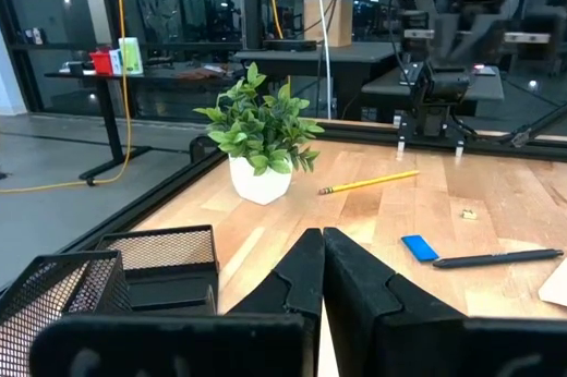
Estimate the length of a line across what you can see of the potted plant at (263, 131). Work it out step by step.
Physical span ~ 13.2 cm
Endpoints: (229, 159), (304, 99)
Span in pixels = sqrt((304 - 229)**2 + (159 - 99)**2) = 96 px
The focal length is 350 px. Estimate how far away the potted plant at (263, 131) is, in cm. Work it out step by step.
Depth = focal length * physical span / span in pixels = 350 * 13.2 / 96 = 48.1 cm
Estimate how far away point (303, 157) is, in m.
0.480
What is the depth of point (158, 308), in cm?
31.6
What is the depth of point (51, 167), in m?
3.026
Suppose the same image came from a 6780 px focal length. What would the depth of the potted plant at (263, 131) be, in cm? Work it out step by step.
Depth = focal length * physical span / span in pixels = 6780 * 13.2 / 96 = 932.2 cm
